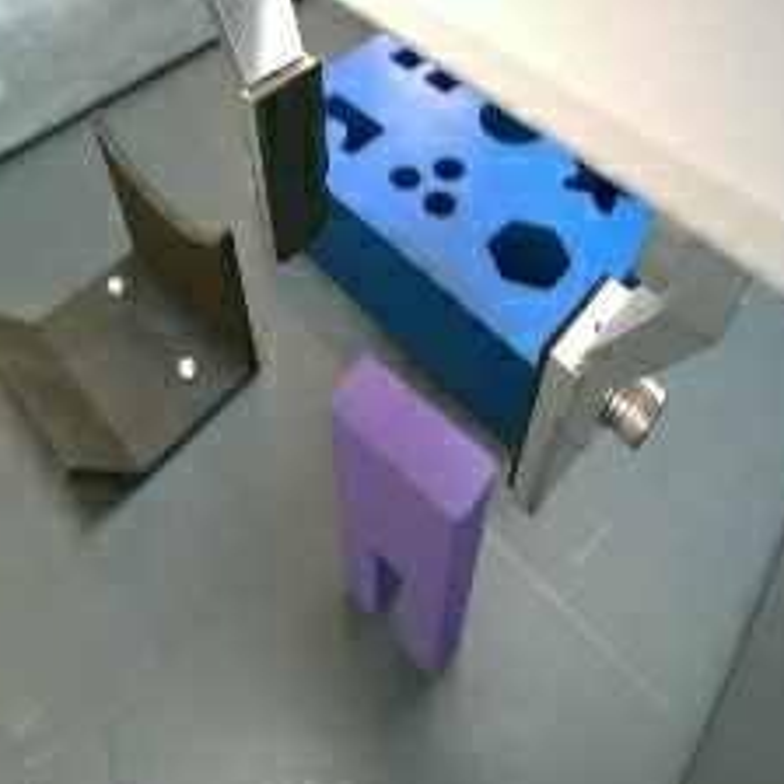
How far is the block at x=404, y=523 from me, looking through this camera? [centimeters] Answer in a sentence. The range from the camera to the block at x=404, y=523 is 17.7 cm.
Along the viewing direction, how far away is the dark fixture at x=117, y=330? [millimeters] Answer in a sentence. Measured from the camera, the dark fixture at x=117, y=330 is 320 mm away.
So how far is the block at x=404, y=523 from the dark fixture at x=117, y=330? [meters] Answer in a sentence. Measured point to point, the block at x=404, y=523 and the dark fixture at x=117, y=330 are 0.227 m apart.
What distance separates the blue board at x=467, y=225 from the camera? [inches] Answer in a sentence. The blue board at x=467, y=225 has a depth from the camera of 11.5 in.
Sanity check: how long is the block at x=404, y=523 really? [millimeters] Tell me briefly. The estimated length of the block at x=404, y=523 is 102 mm.
